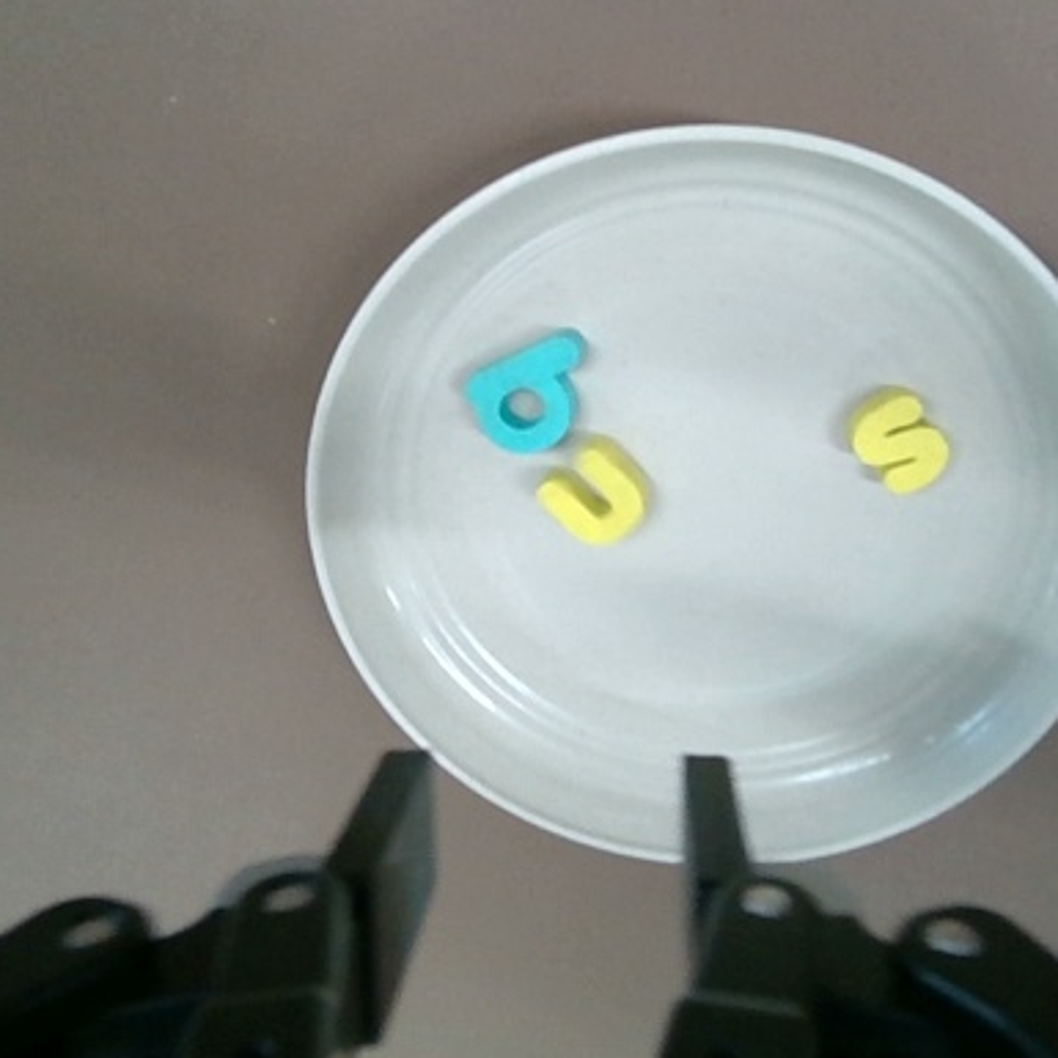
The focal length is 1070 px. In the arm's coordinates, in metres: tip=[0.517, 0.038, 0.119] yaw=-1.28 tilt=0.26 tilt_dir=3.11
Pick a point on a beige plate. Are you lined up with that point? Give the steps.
Beige plate: at (762, 674)
Spot straight below the gripper: (621, 501)
Error right in the picture: about 0.038 m
Error up in the picture: about -0.054 m
Picture right, in the arm's axes = (cos(yaw), sin(yaw)) = (cos(-1.28), sin(-1.28)) = (0.287, -0.958)
Picture up, in the arm's axes = (-sin(yaw), cos(yaw)) = (0.958, 0.287)
Move = error right * picture right + error up * picture up = 0.038 * (0.287, -0.958) + (-0.054) * (0.958, 0.287) = (-0.041, -0.052) m
Goal = tip + move = (0.517, 0.038) + (-0.041, -0.052) = (0.476, -0.014) m
Length of the move = sqrt((-0.041)^2 + (-0.052)^2) = 0.066 m
Lined up (within 0.02 m)? 0.066 >= 0.02, so no
